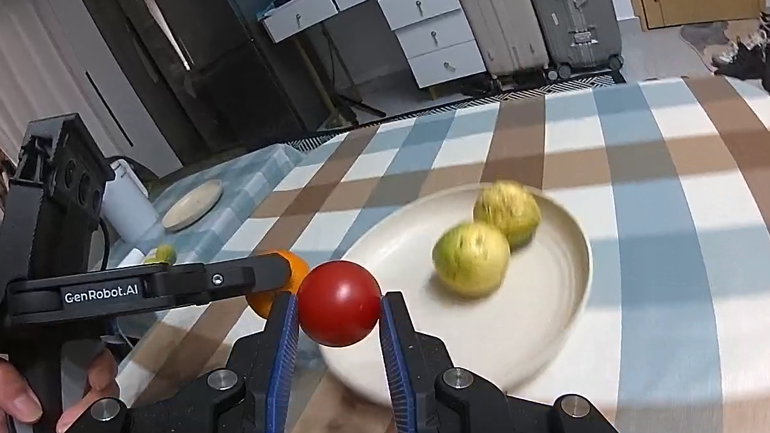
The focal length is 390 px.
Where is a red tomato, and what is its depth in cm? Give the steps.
Location: (338, 296)
Endpoints: (339, 260), (339, 346)
Apparent size = 346 - 260 = 86 px
Real size: about 2.9 cm
Distance = focal length * real size / apparent size = 390 * 2.9 / 86 = 13.2 cm
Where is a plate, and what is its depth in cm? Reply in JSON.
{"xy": [192, 207], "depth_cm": 97.4}
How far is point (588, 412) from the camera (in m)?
0.062
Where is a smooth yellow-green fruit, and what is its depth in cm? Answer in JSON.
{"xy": [472, 253], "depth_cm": 23.6}
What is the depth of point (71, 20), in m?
2.450
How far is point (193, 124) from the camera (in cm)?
268.5
